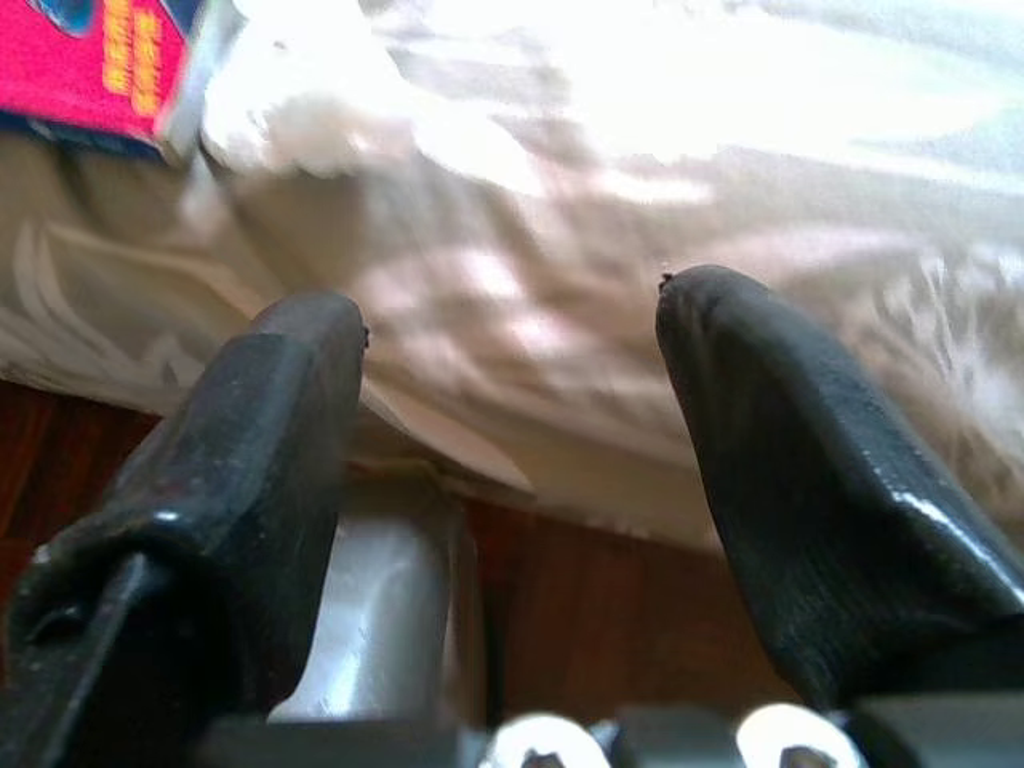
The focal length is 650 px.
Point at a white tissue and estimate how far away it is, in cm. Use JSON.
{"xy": [308, 95], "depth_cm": 17.5}
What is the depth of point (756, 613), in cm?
7.3
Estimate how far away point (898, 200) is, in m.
0.17
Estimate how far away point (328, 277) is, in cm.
18.7
